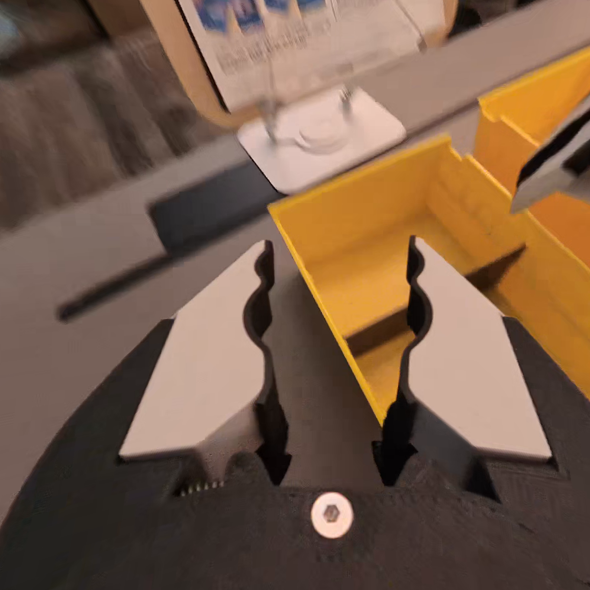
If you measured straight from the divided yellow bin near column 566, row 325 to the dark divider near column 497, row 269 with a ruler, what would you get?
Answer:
0.080m
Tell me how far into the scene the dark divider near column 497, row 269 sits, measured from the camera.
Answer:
0.319m
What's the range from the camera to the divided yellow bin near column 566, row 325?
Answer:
0.294m
